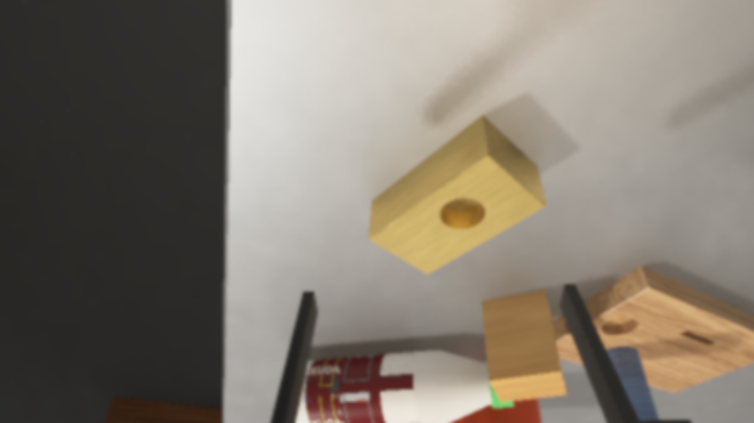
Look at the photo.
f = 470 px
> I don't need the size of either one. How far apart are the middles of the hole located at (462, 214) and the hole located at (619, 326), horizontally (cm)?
14
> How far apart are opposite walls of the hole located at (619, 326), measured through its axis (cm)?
2
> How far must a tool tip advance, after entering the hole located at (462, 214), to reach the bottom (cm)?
1
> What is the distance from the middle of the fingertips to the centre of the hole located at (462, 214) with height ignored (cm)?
1
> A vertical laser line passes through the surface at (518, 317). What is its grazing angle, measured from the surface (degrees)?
0
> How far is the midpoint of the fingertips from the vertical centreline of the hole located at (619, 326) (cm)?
15
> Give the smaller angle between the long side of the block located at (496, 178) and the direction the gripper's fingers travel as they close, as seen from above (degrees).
45
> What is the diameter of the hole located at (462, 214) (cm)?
2
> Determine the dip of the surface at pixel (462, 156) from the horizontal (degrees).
90
